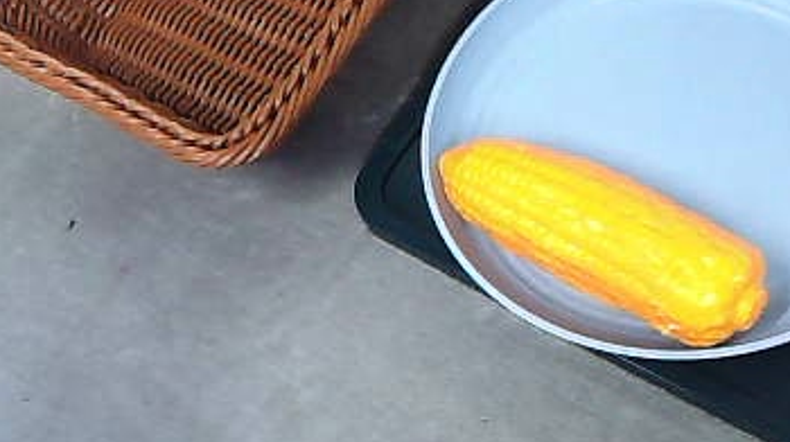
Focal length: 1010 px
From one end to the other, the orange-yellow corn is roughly 13.7 centimetres.
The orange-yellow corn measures 4.7 centimetres across.
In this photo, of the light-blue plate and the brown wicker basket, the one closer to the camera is the light-blue plate.
